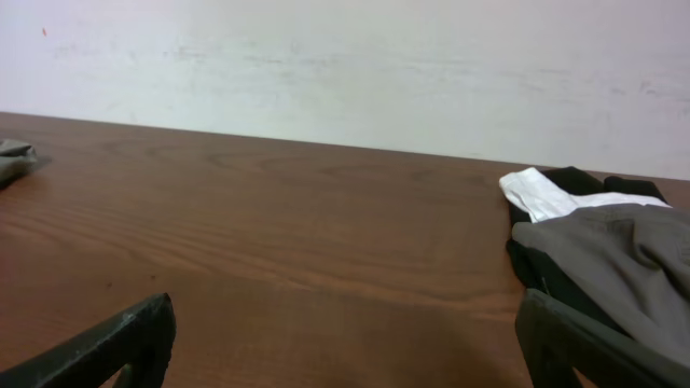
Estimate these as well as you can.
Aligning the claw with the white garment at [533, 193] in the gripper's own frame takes 24.8 centimetres right and 11.9 centimetres down.
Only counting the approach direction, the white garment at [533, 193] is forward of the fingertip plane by 34.4 centimetres.
